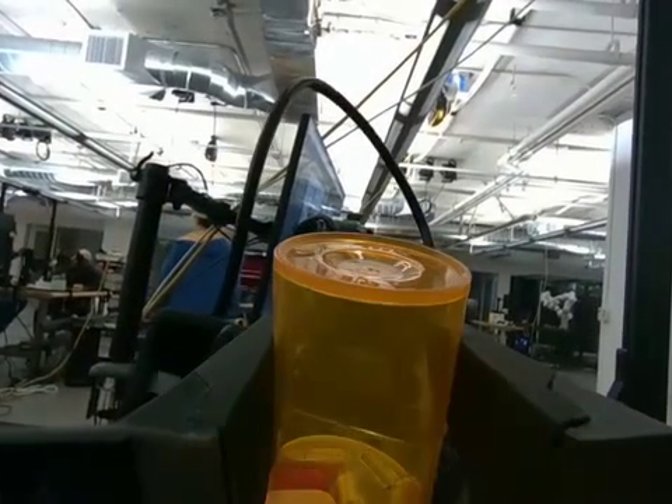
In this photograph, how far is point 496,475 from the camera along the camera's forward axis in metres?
0.08

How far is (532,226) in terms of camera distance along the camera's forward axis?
5.19 meters

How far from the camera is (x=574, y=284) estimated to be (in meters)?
5.15

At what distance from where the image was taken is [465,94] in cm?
374.6

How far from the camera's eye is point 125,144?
4782 millimetres

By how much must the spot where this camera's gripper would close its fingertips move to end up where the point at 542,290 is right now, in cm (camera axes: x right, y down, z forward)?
(231.6, 41.5, 506.8)

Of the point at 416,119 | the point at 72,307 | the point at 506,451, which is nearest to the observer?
the point at 506,451

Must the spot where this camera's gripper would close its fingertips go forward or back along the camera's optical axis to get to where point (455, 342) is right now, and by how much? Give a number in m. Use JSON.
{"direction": "back", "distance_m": 0.023}

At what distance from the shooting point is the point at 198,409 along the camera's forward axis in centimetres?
6.1

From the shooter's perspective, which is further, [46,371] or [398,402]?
[46,371]

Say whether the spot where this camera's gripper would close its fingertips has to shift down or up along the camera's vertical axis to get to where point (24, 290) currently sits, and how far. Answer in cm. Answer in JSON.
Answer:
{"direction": "down", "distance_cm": 29.3}

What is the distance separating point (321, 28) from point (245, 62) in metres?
0.81

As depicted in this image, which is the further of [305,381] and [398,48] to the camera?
[398,48]

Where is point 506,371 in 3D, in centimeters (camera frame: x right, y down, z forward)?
(2.8, 2.0, 7.6)

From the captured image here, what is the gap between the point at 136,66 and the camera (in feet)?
11.05

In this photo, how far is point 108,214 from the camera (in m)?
4.89

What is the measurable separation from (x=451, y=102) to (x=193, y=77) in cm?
213.0

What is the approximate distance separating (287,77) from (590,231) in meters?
3.85

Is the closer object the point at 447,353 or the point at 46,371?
the point at 447,353

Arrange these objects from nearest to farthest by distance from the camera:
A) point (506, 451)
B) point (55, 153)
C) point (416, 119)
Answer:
1. point (506, 451)
2. point (416, 119)
3. point (55, 153)

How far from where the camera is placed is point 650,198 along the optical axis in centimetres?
50.9

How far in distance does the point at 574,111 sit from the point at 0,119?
5.52 meters

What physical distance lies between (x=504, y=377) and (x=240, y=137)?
493.3 centimetres

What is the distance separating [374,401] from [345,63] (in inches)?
142.21

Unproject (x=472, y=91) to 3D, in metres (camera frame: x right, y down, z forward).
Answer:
(1.098, -1.295, 3.703)

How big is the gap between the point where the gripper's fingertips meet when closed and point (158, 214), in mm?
866

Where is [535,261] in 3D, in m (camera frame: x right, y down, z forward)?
(2.271, 0.105, 5.246)
